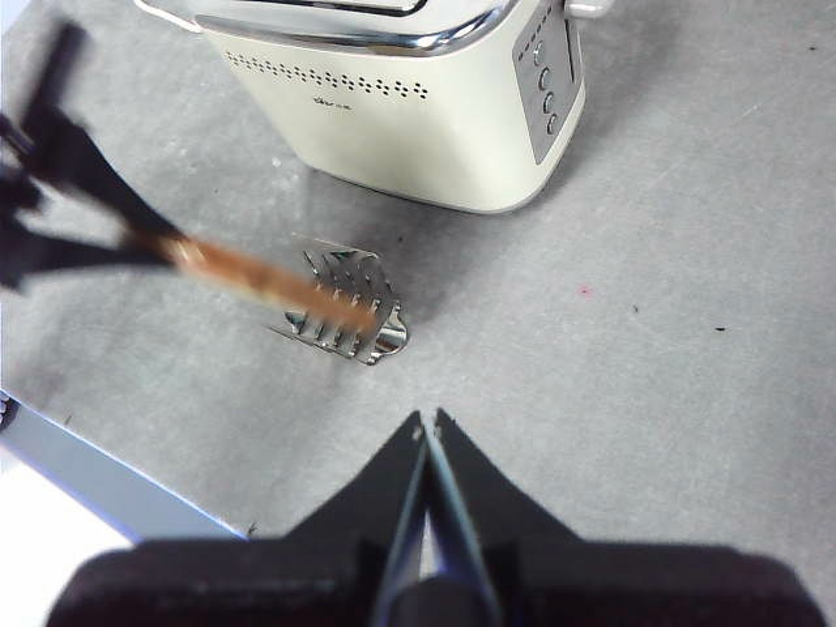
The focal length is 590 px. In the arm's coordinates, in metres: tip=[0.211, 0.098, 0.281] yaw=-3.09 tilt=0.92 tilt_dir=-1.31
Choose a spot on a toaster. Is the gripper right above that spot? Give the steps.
Toaster: pixel (404, 106)
Going straight down, the gripper lands at: (543, 582)
Error right in the picture: about -0.051 m
Error up in the picture: about 0.261 m
Picture right, in the arm's axes = (cos(yaw), sin(yaw)) = (cos(-3.09), sin(-3.09)) = (-0.999, -0.052)
Picture up, in the arm's axes = (-sin(yaw), cos(yaw)) = (0.052, -0.999)
Move = error right * picture right + error up * picture up = -0.051 * (-0.999, -0.052) + 0.261 * (0.052, -0.999) = (0.065, -0.258) m
New position = tip + move = (0.211, 0.098) + (0.065, -0.258) = (0.276, -0.160) m
Distance to move = sqrt(0.065^2 + (-0.258)^2) = 0.266 m
Lined up (within 0.02 m)? 0.266 >= 0.02, so no
